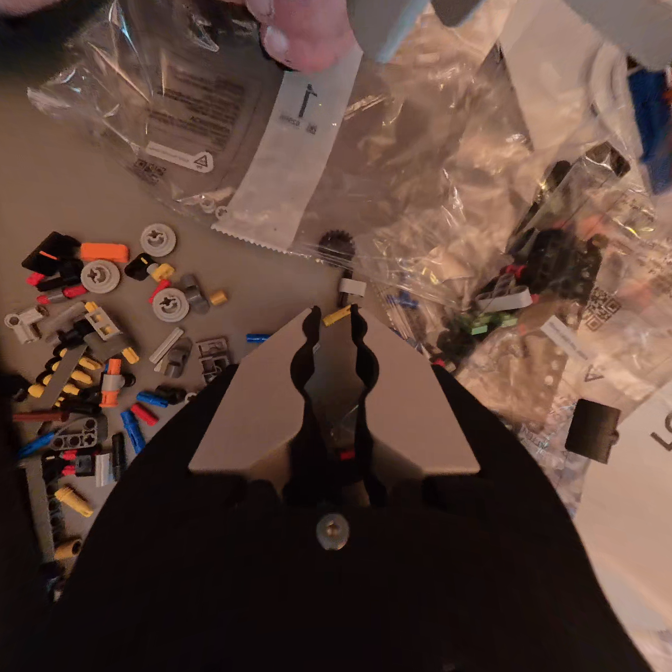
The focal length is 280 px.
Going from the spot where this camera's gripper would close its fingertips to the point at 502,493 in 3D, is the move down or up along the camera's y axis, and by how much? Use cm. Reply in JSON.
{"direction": "down", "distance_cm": 4.8}

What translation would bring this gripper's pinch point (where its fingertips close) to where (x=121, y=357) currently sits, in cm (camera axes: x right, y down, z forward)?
(-11.9, 2.7, 0.4)

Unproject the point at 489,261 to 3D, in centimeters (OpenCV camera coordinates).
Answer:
(8.3, -4.0, 15.2)

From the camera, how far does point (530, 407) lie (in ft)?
0.428

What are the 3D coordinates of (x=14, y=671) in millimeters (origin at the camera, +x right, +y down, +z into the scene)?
(-145, 150, 127)

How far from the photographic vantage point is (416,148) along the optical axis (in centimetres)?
17.0

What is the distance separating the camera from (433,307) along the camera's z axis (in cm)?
15.8

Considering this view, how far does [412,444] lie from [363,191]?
0.489 ft

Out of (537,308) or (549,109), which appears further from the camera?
(549,109)

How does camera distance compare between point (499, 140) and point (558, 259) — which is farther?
point (499, 140)

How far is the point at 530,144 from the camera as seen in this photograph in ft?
0.561

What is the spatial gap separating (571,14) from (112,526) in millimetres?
332

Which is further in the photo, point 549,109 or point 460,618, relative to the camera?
point 549,109

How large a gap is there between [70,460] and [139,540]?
149 millimetres

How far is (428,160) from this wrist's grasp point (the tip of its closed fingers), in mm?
106

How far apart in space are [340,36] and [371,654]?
0.595 ft

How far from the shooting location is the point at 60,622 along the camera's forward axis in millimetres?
42

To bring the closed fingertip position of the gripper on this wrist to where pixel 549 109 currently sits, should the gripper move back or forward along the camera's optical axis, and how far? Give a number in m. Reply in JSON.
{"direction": "forward", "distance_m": 0.022}

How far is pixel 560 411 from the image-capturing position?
5.06 inches

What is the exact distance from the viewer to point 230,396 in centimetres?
8.1

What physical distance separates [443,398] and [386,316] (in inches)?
3.48

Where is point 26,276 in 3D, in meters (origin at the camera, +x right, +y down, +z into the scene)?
(-0.172, -0.033, 0.156)

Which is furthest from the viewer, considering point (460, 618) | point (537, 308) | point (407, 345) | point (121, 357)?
point (121, 357)

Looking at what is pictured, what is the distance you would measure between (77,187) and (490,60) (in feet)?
0.848

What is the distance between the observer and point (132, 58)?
0.518 feet

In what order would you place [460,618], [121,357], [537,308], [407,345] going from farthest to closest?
[121,357], [537,308], [407,345], [460,618]

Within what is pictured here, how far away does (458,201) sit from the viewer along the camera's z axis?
0.523 feet
